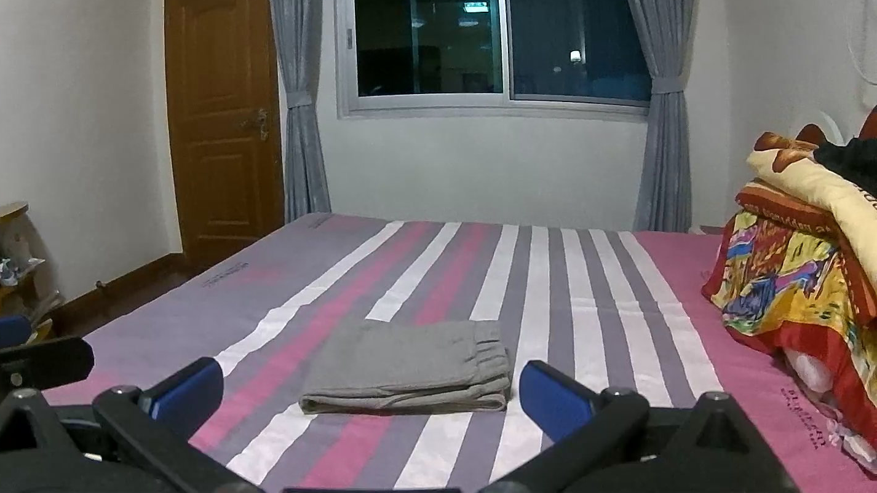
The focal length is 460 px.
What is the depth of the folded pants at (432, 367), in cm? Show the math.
Real size ≈ 30.5 cm
Edge pixels: (309, 366), (513, 368)
Apparent size = √((513 − 309)² + (368 − 366)²) = 204 px
Depth = focal length × real size ÷ apparent size = 460 × 30.5 ÷ 204 = 68.8 cm
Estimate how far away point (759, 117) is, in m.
1.428
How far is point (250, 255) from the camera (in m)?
1.332
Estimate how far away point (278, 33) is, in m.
2.108
